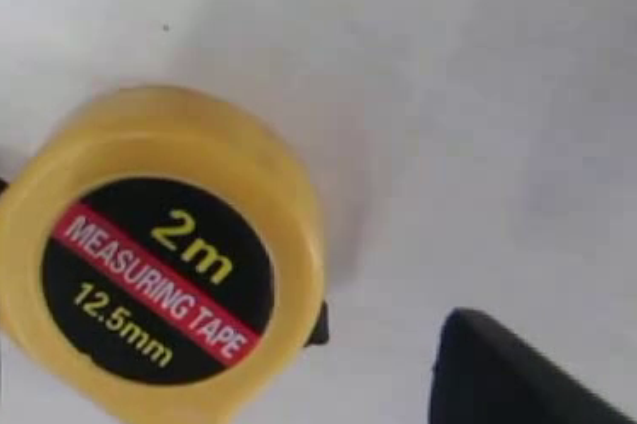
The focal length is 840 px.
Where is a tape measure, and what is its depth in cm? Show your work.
Position in the image: (150, 256)
Endpoints: (43, 148), (287, 363)
Size in the image = √((287 - 43)² + (363 - 148)²) = 325 px
Actual size ≈ 5.7 cm
Distance = focal length × actual size / size in the image = 840 × 5.7 / 325 = 14.7 cm
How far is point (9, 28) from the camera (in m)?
0.150
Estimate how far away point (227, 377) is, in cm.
15.1
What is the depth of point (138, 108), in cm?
14.2
